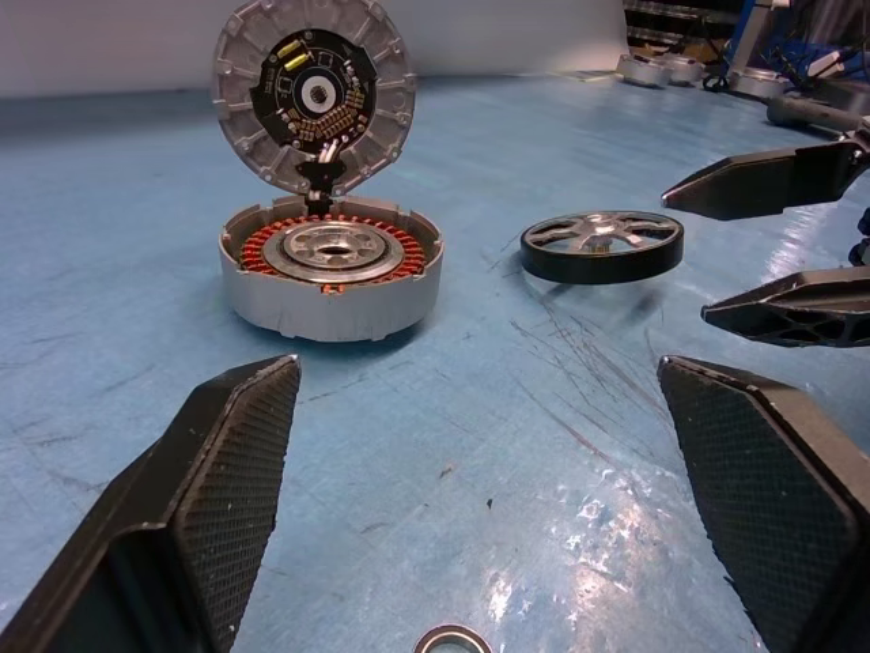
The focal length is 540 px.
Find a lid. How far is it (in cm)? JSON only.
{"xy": [313, 85], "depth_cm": 23.8}
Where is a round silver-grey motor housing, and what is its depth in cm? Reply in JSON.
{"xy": [301, 306], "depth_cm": 19.9}
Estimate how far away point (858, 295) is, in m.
0.175
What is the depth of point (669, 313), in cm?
26.5
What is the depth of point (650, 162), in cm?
50.7
